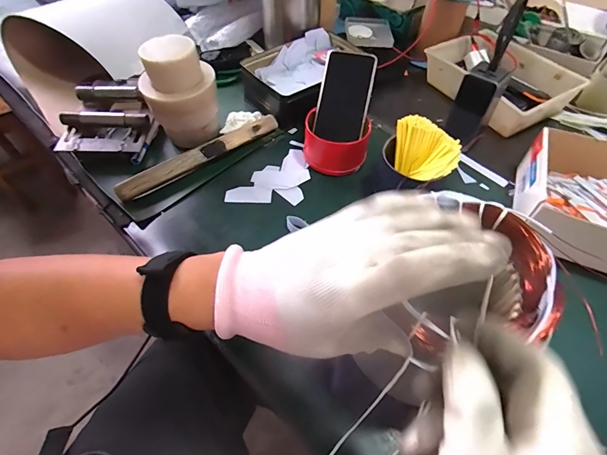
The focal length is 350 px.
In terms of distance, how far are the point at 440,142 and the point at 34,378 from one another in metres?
1.308

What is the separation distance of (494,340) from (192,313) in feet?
0.624

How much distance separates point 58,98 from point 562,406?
971 mm

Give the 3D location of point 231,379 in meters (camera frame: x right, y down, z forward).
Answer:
(-0.109, 0.229, 0.522)

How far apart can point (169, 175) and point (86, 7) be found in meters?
0.482

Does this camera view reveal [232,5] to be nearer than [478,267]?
No

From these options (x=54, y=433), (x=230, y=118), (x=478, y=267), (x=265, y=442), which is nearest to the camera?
(x=478, y=267)

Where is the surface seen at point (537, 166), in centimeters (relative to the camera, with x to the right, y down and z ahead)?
(33.2, -8.6, 49.3)

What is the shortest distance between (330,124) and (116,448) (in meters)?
0.548

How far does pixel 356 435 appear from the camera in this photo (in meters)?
0.334

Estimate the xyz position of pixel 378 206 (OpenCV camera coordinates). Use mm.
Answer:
(49, -14, 226)

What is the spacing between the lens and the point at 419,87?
0.725 metres

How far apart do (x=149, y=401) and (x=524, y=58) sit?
2.896ft

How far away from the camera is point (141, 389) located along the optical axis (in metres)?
0.508

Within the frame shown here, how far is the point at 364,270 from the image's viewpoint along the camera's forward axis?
191mm

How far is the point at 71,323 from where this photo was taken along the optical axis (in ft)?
0.868

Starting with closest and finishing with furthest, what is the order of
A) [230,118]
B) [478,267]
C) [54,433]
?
[478,267] → [54,433] → [230,118]

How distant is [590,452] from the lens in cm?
13.9

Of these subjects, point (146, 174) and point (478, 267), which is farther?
point (146, 174)

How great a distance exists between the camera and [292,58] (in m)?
0.673

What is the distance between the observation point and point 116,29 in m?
0.769

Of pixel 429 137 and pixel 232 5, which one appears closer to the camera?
pixel 429 137

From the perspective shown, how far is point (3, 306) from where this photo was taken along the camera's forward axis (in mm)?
261
